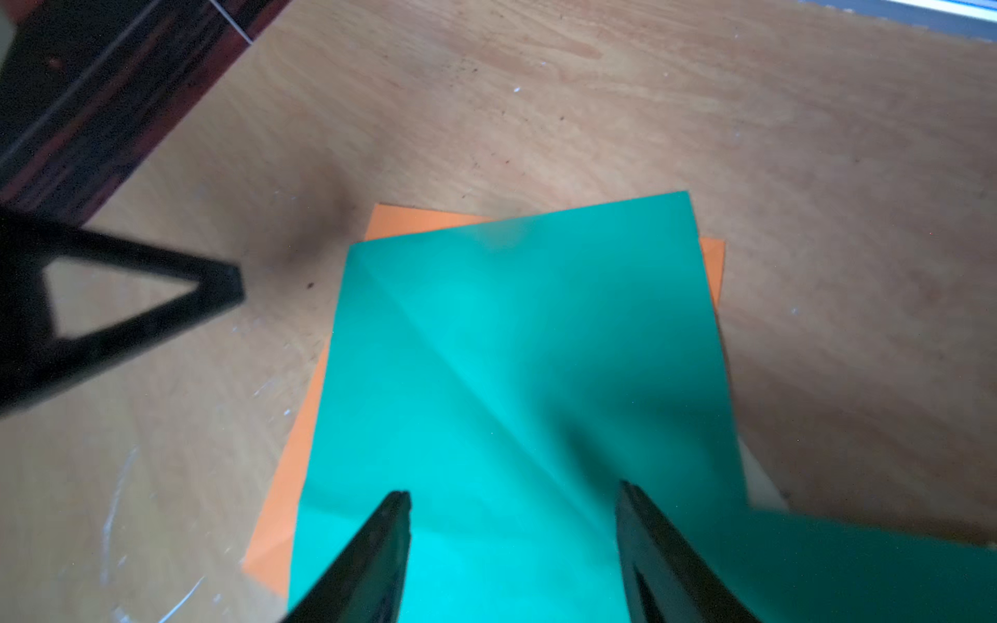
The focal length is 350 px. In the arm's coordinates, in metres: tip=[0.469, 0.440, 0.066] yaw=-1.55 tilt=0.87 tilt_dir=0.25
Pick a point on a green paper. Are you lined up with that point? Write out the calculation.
Green paper: at (527, 375)
Where the gripper would land if lowered straight down: (539, 490)
Error right in the image ≈ -0.004 m
Error up in the image ≈ 0.044 m
Image right, in the arm's axes = (cos(yaw), sin(yaw)) = (cos(-1.55), sin(-1.55)) = (0.021, -1.000)
Image up, in the arm's axes = (-sin(yaw), cos(yaw)) = (1.000, 0.021)
Move = error right × image right + error up × image up = -0.004 × (0.021, -1.000) + 0.044 × (1.000, 0.021) = (0.044, 0.005) m
Target = tip + move = (0.469, 0.440) + (0.044, 0.005) = (0.513, 0.445) m
Length of the move = √(0.044² + 0.005²) = 0.044 m
Lined up (within 0.02 m)? 0.044 ≥ 0.02, so no
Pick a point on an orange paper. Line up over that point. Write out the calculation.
Orange paper: at (392, 221)
Where the gripper would land if lowered straight down: (539, 490)
Error right in the image ≈ -0.084 m
Error up in the image ≈ 0.133 m
Image right, in the arm's axes = (cos(yaw), sin(yaw)) = (cos(-1.55), sin(-1.55)) = (0.021, -1.000)
Image up, in the arm's axes = (-sin(yaw), cos(yaw)) = (1.000, 0.021)
Move = error right × image right + error up × image up = -0.084 × (0.021, -1.000) + 0.133 × (1.000, 0.021) = (0.131, 0.087) m
Target = tip + move = (0.469, 0.440) + (0.131, 0.087) = (0.600, 0.527) m
Length of the move = √(0.131² + 0.087²) = 0.157 m
Lined up before moving (within 0.02 m)? 0.157 ≥ 0.02, so no
